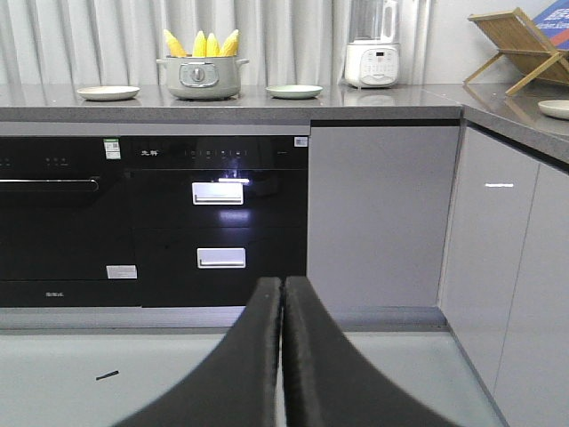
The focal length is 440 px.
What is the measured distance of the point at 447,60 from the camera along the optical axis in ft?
6.219

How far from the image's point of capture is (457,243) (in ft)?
4.606

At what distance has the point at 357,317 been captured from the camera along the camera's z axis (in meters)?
1.620

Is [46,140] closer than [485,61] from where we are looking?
Yes

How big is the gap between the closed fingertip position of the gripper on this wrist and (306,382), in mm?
49

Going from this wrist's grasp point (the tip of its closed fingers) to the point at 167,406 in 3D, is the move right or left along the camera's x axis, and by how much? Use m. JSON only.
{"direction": "left", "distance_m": 0.017}

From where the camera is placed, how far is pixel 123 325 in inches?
64.33

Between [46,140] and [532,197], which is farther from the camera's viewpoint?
[46,140]

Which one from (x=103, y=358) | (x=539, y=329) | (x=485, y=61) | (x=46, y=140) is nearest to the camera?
(x=539, y=329)

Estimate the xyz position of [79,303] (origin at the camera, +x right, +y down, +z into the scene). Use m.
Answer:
(-0.732, 0.372, 1.590)

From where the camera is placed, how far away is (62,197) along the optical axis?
1439mm

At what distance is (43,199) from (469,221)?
1.333 metres

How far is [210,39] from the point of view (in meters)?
1.551

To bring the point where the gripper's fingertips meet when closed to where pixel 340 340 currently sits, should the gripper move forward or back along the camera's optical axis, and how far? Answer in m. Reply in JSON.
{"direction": "back", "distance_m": 0.034}

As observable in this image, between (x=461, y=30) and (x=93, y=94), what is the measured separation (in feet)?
4.788

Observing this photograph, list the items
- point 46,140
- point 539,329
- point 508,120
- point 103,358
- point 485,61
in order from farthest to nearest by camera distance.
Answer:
point 485,61 > point 103,358 > point 46,140 > point 508,120 > point 539,329

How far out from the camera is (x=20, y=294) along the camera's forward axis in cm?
156.9

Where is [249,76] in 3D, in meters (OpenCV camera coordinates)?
(-0.154, -0.533, 1.925)

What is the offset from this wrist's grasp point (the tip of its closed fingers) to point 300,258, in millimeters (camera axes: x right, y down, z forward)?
(53, 175, 1413)

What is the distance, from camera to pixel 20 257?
59.55 inches

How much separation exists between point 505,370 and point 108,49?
184.1cm

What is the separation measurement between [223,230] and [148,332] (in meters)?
0.509

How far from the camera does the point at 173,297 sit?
1588mm

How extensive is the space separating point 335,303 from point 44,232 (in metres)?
1.023

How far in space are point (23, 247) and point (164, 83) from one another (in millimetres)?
880

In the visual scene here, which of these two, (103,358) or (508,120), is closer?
(508,120)

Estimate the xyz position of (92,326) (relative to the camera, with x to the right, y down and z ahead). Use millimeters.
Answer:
(-707, 465, 1635)
